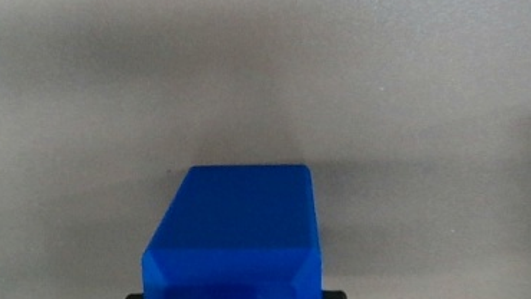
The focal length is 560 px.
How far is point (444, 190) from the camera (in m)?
0.204
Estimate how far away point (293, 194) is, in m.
0.174
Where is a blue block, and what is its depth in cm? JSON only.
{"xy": [231, 265], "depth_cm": 13.5}
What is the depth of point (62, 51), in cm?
19.6
